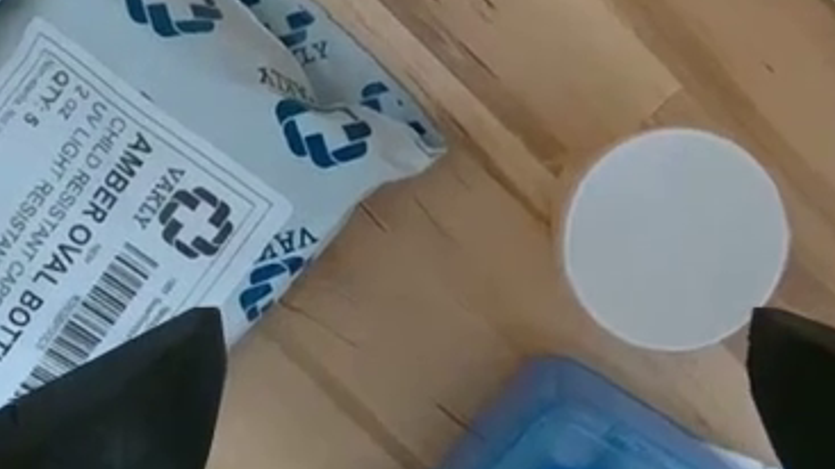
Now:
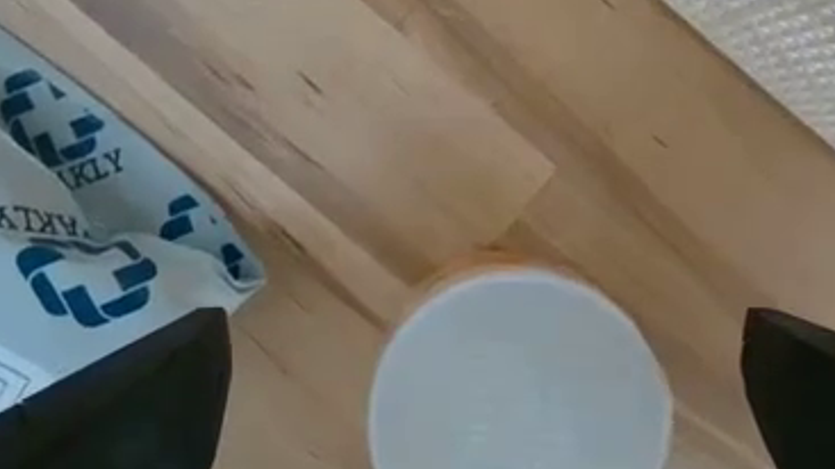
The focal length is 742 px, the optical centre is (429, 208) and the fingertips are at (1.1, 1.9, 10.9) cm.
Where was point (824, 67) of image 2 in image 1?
out of view
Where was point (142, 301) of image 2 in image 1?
[361, 152]
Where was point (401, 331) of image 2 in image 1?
[583, 182]
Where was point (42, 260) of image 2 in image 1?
[293, 111]
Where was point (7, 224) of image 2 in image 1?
[269, 81]
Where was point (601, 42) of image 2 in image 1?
out of view
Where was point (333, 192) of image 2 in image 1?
[495, 89]
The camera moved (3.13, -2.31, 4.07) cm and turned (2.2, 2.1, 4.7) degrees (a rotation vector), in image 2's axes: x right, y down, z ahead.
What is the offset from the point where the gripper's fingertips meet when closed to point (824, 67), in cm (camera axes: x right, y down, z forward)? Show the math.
In image 1: out of view, so can't triangulate
Estimated depth ≈ 13.0 cm
Right of the camera = (x − centre x) × depth ÷ focal length = (824 − 429) × 13.0 ÷ 742 = 6.9 cm
Down from the camera = (y − centre y) × depth ÷ focal length = (67 − 208) × 13.0 ÷ 742 = -2.5 cm
From the fingertips = (right, down, depth) − fingertips = (6.9, -2.5, 13.0) − (1.1, 1.9, 10.9) = (5.8, -4.4, 2.1) cm
Between the fingers? no
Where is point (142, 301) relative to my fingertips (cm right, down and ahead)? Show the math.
In image 1: (361, 152)
Lens distortion: small
Without the rotation = (361, 152) rotated by (-2.2, -2.1, -4.7) degrees = (330, 187)
Shift in x = 330 − 142 = 188 px
Pixels from centre = 330 − 429 = -99 px
Depth = (focal length × move right − pixels from centre × move ahead) ÷ shift = (742 × 3.13 − (-99) × 4.07) ÷ 188 = (2322.46 − (-402.93)) ÷ 188 = 2725.39 ÷ 188 = 14.5 cm
Right of the camera = (x − centre x) × depth ÷ focal length = (142 − 429) × 14.5 ÷ 742 = -5.6 cm
Down from the camera = (y − centre y) × depth ÷ focal length = (301 − 208) × 14.5 ÷ 742 = 1.8 cm
From the fingertips = (right, down, depth) − fingertips = (-5.6, 1.8, 14.5) − (1.1, 1.9, 10.9) = (-6.7, -0.1, 3.6) cm
Between the fingers? no
